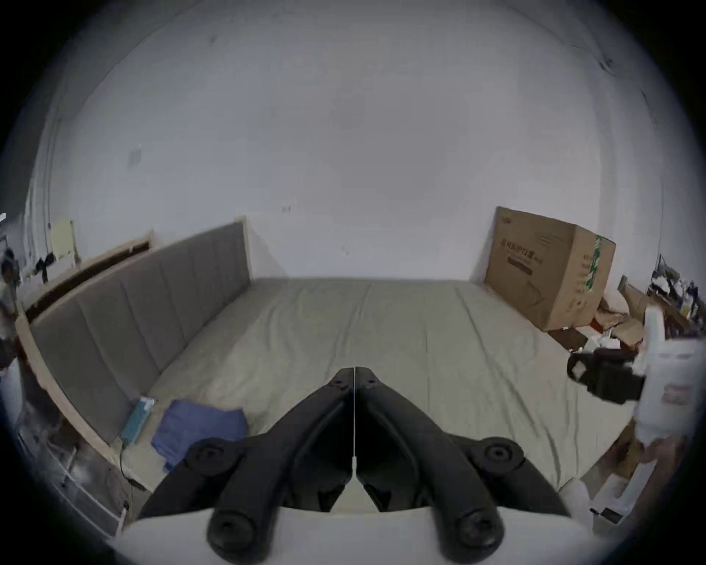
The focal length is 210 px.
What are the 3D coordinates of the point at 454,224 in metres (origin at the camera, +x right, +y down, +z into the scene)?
(0.588, -0.345, 1.095)

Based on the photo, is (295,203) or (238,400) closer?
(238,400)

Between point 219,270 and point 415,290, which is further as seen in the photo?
point 415,290

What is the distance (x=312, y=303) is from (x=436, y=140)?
1072 mm

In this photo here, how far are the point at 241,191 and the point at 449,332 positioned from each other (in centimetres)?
125.4

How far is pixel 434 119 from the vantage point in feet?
2.795

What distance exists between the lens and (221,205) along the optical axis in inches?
40.52

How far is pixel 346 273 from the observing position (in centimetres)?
121.0

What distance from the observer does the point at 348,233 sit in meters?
1.120

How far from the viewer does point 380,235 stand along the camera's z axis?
1126mm

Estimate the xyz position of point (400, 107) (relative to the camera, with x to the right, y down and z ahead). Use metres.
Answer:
(0.249, -0.934, 0.836)

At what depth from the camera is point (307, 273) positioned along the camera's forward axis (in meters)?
1.208

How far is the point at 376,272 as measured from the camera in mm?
1206

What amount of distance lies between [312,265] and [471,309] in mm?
875

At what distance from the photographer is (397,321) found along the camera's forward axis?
0.786 m

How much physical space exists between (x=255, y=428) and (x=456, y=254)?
1.269 m

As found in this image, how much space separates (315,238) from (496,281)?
3.639 feet

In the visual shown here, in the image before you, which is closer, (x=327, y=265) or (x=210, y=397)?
(x=210, y=397)

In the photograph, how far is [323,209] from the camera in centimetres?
106.7

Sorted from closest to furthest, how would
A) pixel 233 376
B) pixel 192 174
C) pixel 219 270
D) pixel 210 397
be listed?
pixel 210 397 → pixel 233 376 → pixel 219 270 → pixel 192 174

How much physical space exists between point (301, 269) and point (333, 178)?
54.5 centimetres

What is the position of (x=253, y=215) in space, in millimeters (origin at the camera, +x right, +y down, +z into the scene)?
(-568, -388, 1066)

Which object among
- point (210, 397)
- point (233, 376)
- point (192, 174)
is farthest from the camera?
point (192, 174)
